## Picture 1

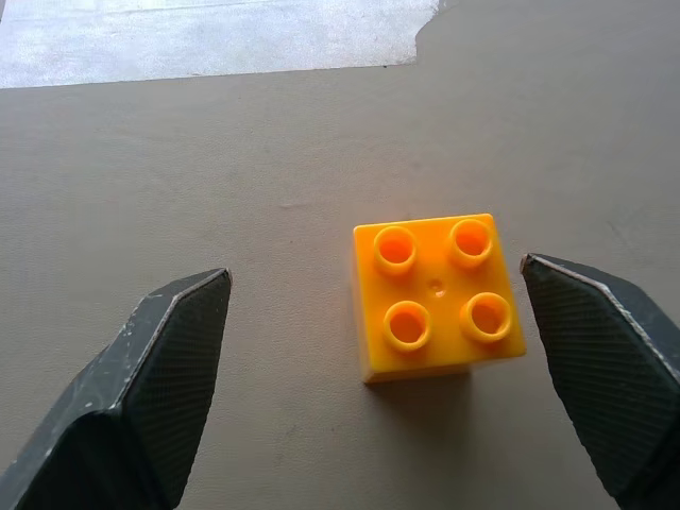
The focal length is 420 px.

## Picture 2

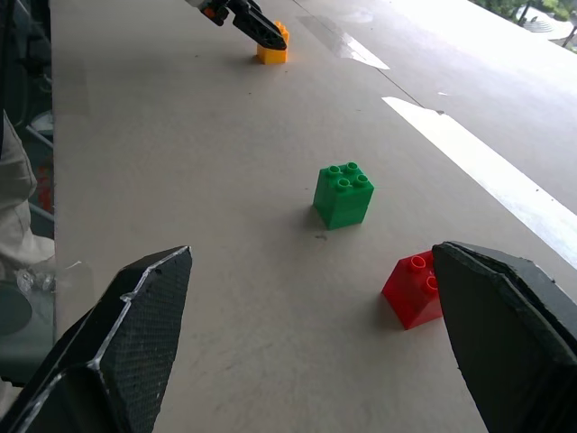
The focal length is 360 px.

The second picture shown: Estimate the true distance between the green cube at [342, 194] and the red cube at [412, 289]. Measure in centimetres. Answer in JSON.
{"result_cm": 8.0}
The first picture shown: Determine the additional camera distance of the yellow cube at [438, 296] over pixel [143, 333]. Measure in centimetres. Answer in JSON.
{"result_cm": 2.5}
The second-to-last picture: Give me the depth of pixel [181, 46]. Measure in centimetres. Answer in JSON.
{"result_cm": 16.6}
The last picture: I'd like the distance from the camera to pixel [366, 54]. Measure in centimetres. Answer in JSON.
{"result_cm": 49.9}
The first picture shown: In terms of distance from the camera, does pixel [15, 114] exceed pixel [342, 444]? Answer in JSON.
{"result": true}
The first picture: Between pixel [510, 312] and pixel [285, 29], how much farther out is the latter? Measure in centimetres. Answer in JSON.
{"result_cm": 8.3}
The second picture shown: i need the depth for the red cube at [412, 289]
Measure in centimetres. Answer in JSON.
{"result_cm": 20.7}
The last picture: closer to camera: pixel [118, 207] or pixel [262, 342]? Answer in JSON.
{"result": "pixel [262, 342]"}
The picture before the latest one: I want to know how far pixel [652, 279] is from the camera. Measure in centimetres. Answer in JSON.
{"result_cm": 12.4}
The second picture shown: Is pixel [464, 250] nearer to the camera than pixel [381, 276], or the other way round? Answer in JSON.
{"result": "pixel [464, 250]"}
